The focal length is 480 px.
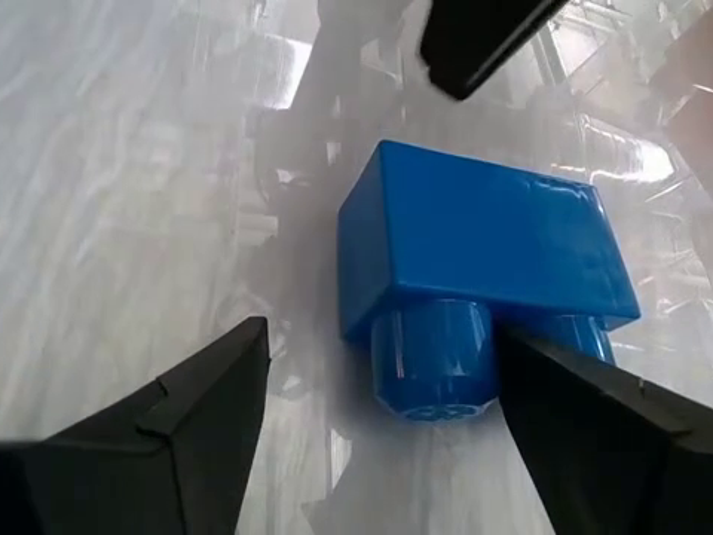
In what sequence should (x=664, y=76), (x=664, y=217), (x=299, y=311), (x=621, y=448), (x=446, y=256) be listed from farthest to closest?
1. (x=664, y=76)
2. (x=664, y=217)
3. (x=299, y=311)
4. (x=446, y=256)
5. (x=621, y=448)

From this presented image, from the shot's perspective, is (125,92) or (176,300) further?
(125,92)

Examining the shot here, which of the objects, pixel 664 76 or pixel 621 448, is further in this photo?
pixel 664 76

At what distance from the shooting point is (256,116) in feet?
0.46

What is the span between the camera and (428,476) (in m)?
0.11

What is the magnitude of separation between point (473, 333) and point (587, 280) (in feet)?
0.11

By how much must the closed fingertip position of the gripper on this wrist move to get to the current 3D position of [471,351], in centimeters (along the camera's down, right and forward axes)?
(-0.2, 1.6, -1.8)

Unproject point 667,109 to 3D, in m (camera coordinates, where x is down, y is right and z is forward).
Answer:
(-0.076, 0.149, 0.237)

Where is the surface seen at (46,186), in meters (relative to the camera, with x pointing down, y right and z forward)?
(-0.019, -0.072, 0.109)

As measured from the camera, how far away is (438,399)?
9.0 cm

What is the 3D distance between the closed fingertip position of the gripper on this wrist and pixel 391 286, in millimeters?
24

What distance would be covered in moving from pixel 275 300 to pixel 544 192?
2.74 inches

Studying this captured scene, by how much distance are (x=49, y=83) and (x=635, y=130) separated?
0.22 m

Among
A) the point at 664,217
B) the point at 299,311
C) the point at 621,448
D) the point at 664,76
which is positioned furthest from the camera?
the point at 664,76

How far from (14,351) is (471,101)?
0.536 ft

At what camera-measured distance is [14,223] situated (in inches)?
4.01

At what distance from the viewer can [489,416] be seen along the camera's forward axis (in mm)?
124

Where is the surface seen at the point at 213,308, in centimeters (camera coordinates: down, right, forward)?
(0.9, -3.3, 11.0)

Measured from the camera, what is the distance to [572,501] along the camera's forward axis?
80mm

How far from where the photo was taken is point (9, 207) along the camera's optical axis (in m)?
0.10

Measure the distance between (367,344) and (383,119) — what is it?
0.08m

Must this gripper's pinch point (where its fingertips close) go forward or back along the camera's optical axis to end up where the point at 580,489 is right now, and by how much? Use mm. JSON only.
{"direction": "back", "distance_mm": 32}

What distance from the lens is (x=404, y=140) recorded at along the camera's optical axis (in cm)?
15.9

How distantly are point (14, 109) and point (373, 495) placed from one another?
0.12 m

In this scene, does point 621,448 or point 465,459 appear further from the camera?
point 465,459

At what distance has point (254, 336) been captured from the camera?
0.09m

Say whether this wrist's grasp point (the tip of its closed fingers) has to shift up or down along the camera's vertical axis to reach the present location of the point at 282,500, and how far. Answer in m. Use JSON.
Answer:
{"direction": "down", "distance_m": 0.029}
